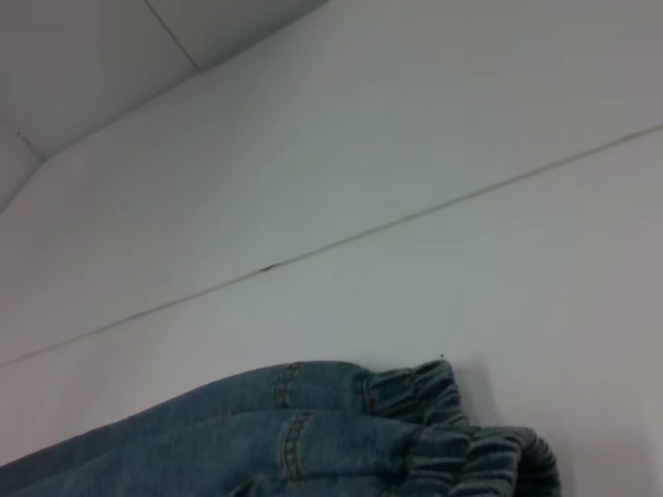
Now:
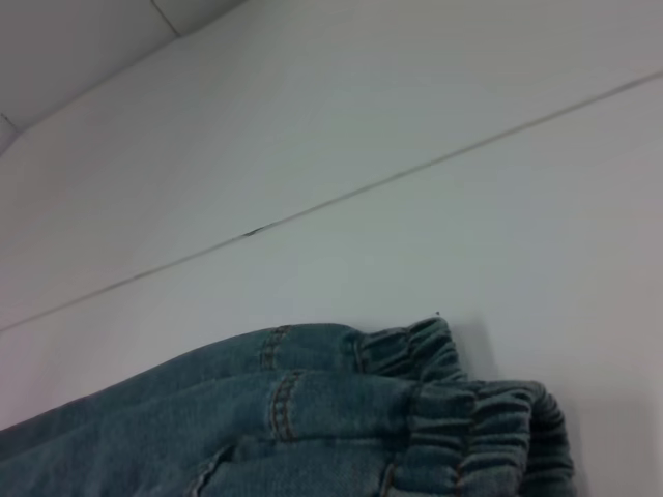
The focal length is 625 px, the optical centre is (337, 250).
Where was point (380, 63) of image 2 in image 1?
[392, 104]
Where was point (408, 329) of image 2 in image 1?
[414, 371]
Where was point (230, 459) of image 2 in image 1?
[245, 496]
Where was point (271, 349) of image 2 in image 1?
[285, 385]
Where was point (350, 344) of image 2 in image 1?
[359, 383]
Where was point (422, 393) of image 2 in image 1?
[421, 436]
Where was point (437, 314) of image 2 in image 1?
[441, 356]
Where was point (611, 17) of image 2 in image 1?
[611, 67]
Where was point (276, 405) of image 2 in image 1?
[287, 445]
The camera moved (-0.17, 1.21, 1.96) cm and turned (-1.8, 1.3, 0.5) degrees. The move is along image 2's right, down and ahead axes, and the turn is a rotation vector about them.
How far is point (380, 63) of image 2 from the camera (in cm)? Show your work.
Match in image 1: (392, 104)
Lens distortion: small
With the camera's turn undone = (392, 104) rotated by (1.8, -1.3, -0.5) degrees = (377, 83)
Disparity in y = 83 - 63 = 20 px
Pixels from centre = 83 - 250 = -167 px
Depth = (focal length * move down - pixels from centre * move ahead) / disparity = (625 * 1.21 - (-167) * 1.96) / 20 = (756.25 - (-327.32)) / 20 = 1083.57 / 20 = 54.2 cm
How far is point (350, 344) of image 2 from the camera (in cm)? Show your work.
Match in image 1: (359, 383)
Lens distortion: small
With the camera's turn undone = (359, 383) rotated by (1.8, -1.3, -0.5) degrees = (346, 362)
Disparity in y = 362 - 344 = 18 px
Pixels from centre = 362 - 250 = 112 px
Depth = (focal length * move down - pixels from centre * move ahead) / disparity = (625 * 1.21 - 112 * 1.96) / 18 = (756.25 - 219.52) / 18 = 536.73 / 18 = 29.8 cm
